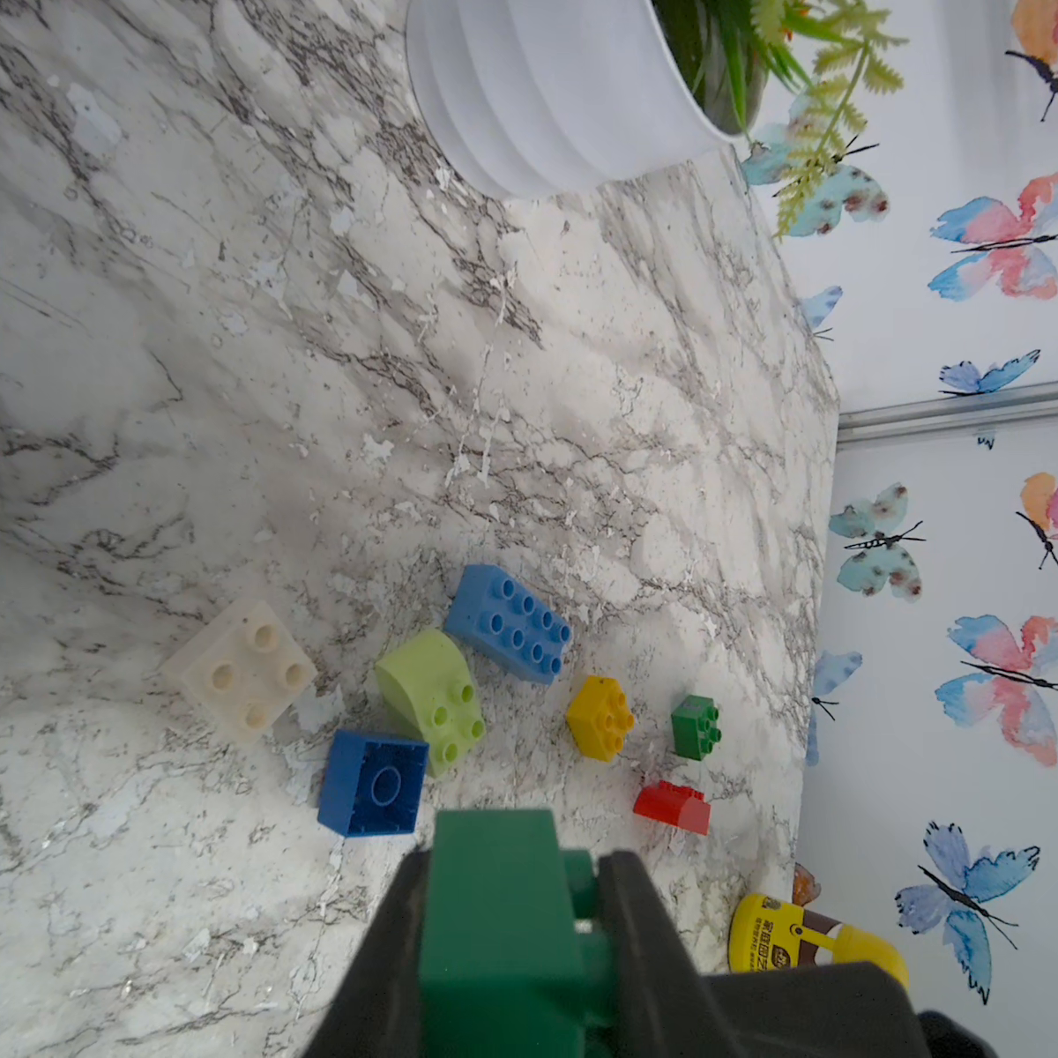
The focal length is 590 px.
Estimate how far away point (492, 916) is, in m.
0.07
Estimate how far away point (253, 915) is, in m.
0.21
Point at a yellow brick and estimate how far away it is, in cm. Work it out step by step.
Location: (598, 717)
Endpoints: (583, 754), (619, 682)
Span in pixels = √((619 - 583)² + (754 - 682)²) = 80 px
Real span ≈ 4.4 cm
Depth = focal length × real span / span in pixels = 590 × 4.4 / 80 = 32.5 cm
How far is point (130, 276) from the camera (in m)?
0.18
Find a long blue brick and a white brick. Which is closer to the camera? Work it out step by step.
Long blue brick: at (510, 622), depth ≈ 27.9 cm
White brick: at (244, 676), depth ≈ 19.6 cm
Comparison: 19.6 < 27.9
Closer to the camera: white brick
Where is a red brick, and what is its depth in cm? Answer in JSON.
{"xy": [671, 808], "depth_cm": 38.7}
